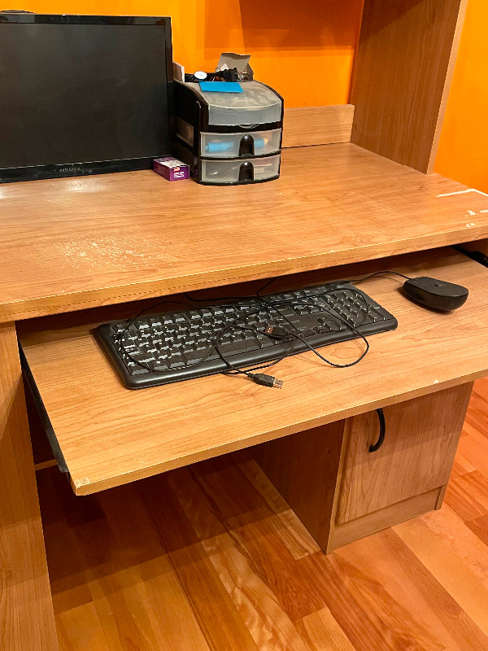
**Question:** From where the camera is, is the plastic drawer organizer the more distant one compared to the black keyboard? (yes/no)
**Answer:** yes

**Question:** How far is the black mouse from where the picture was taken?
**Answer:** The camera is separated from the black mouse by 5.1 feet.

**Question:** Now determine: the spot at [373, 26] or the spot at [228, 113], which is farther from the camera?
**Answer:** Checking the spot at [373, 26] against the spot at [228, 113], the farther from the camera turns out to be the spot at [373, 26].

